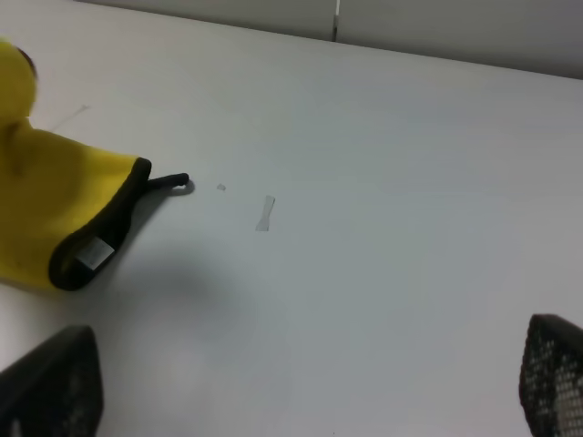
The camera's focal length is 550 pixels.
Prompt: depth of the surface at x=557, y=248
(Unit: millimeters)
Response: About 444 millimeters.

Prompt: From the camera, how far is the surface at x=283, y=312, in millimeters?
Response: Somewhere near 396 millimeters.

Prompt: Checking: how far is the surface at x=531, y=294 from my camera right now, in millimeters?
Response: Somewhere near 414 millimeters.

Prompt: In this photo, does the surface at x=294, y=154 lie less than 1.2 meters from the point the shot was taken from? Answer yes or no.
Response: yes

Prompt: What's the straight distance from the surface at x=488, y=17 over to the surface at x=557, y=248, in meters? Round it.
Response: 0.29 meters

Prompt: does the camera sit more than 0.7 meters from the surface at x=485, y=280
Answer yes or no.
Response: no

